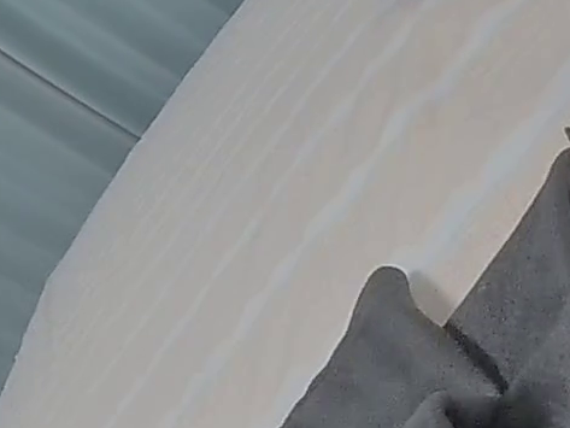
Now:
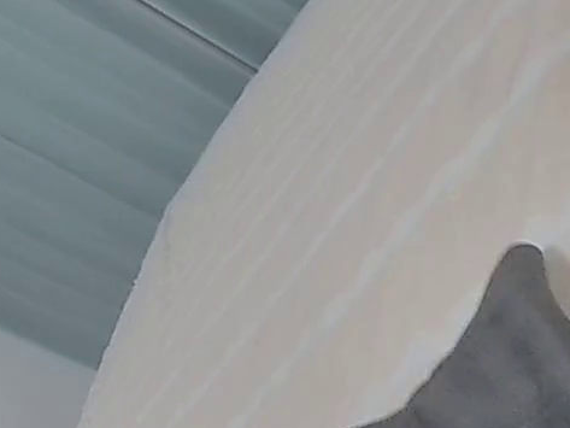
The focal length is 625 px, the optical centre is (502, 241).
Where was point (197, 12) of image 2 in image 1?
[80, 79]
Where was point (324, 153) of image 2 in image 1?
[207, 211]
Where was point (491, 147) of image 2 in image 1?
[361, 190]
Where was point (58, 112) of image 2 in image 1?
out of view
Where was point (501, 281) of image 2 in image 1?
[368, 298]
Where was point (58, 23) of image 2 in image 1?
out of view
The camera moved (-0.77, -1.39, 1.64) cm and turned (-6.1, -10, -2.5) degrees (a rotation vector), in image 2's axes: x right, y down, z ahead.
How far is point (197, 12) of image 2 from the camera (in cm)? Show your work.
Match in image 1: (80, 79)
Lens distortion: too large to triangulate
Depth ≈ 148.8 cm
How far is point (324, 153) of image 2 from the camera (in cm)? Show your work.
Match in image 1: (207, 211)
Lens distortion: too large to triangulate
Depth ≈ 44.9 cm
